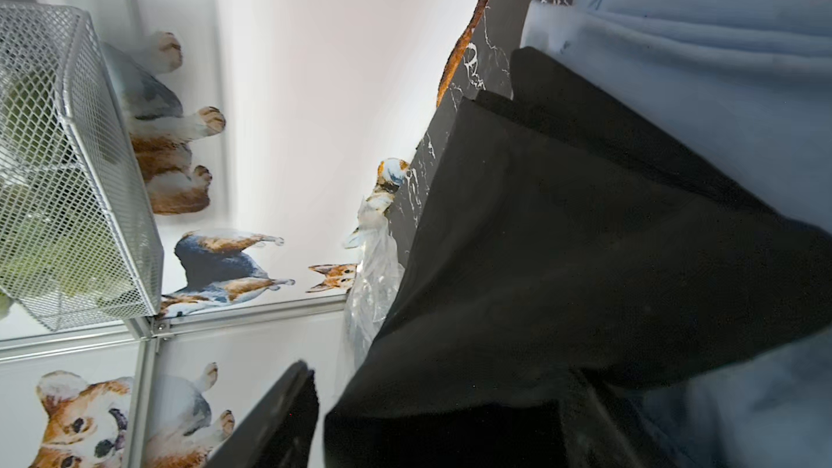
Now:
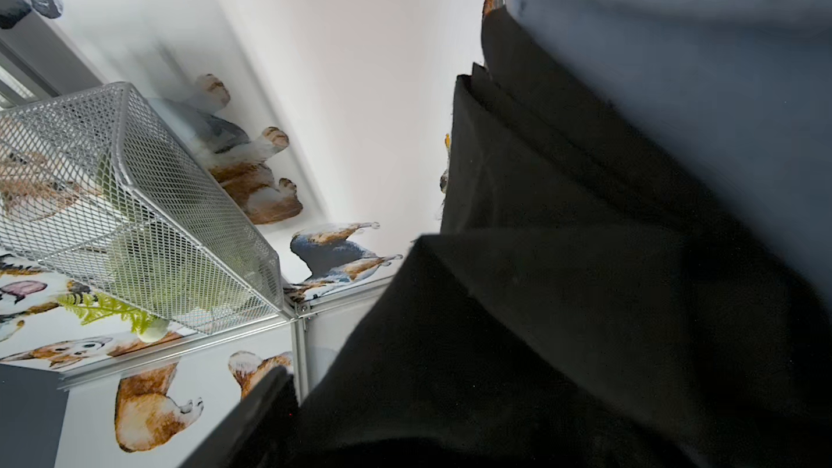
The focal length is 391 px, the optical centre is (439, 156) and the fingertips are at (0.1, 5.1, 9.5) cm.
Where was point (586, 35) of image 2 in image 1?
[624, 71]
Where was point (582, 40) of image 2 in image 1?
[619, 74]
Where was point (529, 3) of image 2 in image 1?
[572, 44]
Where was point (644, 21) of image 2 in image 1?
[676, 65]
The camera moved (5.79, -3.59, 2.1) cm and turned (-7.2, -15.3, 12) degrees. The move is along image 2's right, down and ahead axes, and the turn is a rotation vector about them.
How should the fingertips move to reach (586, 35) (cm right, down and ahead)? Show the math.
In image 1: (624, 71)
Lens distortion: small
With the camera's turn undone = (624, 71) rotated by (7.2, 15.3, -12) degrees = (752, -63)
Parallax in x = 752 - 586 = 166 px
Pixels from centre = 752 - 439 = 313 px
Depth = (focal length * move right - pixels from centre * move ahead) / parallax = (391 * 5.79 - 313 * 2.1) / 166 = (2263.89 - 657.3) / 166 = 1606.59 / 166 = 9.7 cm
Right of the camera: about 3.6 cm
Down from the camera: about -2.8 cm
Offset = (right, down, depth) - fingertips = (3.6, -2.8, 9.7) - (0.1, 5.1, 9.5) = (3.5, -7.9, 0.2) cm
Would closing now pinch that exact spot? no
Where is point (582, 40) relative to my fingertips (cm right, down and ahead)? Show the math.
In image 1: (619, 74)
Lens distortion: small
With the camera's turn undone = (619, 74) rotated by (7.2, 15.3, -12) degrees = (746, -57)
Parallax in x = 746 - 582 = 164 px
Pixels from centre = 746 - 439 = 307 px
Depth = (focal length * move right - pixels from centre * move ahead) / parallax = (391 * 5.79 - 307 * 2.1) / 164 = (2263.89 - 644.7) / 164 = 1619.19 / 164 = 9.9 cm
Right of the camera: about 3.6 cm
Down from the camera: about -2.7 cm
Offset = (right, down, depth) - fingertips = (3.6, -2.7, 9.9) - (0.1, 5.1, 9.5) = (3.5, -7.8, 0.4) cm
Would closing now pinch that exact spot? no
